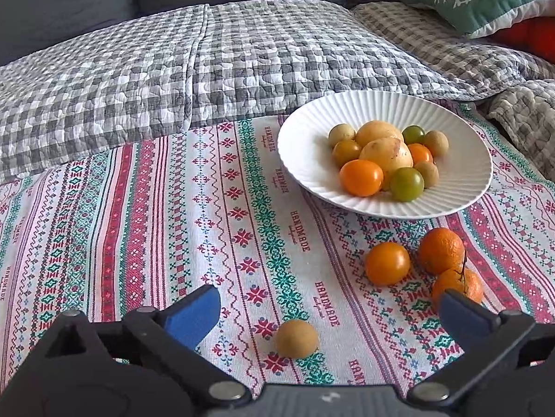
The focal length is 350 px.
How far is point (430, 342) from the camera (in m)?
0.23
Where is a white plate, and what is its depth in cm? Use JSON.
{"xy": [465, 170], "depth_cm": 32.2}
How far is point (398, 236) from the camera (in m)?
0.30
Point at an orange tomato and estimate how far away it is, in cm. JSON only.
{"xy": [362, 178], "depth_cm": 28.6}
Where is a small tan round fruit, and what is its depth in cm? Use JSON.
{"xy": [294, 340], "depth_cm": 21.0}
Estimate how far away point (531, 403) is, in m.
0.05
